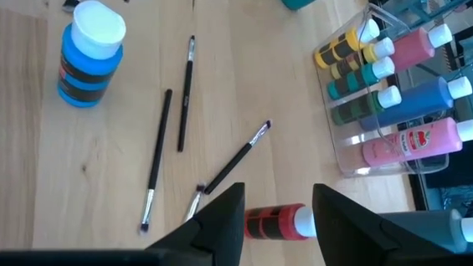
What's the sideways correction so the jaws line up with the blue bottle located at (429,97), in inches? Digits only. Count right as positive.
=> 9.8
Estimate the left/right move needed to align the gripper with the small red bottle located at (283,222). Report lengths in inches. Digits only. Use signs: + is right.
=> 0.5
If we only count the gripper's forward direction, how far is the small red bottle located at (283,222) from the fingertips, in inches? Digits only.
=> 4.5
Distance from the jaw tips to the blue bottle located at (429,97) along the approach axis, in inches? Digits only.
=> 12.4
